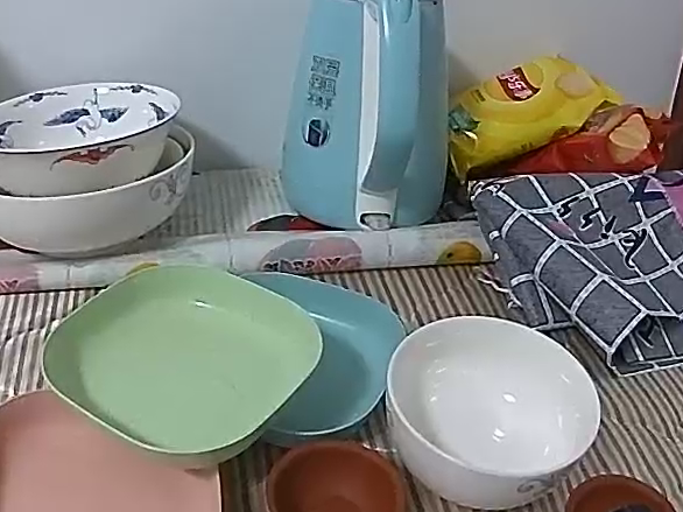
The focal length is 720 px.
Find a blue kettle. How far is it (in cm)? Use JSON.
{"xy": [368, 102], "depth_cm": 52.8}
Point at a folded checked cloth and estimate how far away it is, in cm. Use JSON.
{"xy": [643, 253], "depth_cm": 53.9}
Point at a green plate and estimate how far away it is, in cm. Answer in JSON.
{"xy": [180, 360], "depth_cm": 42.6}
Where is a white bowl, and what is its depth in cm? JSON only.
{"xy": [491, 412], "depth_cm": 42.5}
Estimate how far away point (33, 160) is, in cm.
48.9
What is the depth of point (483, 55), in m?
0.695
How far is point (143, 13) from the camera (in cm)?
61.2
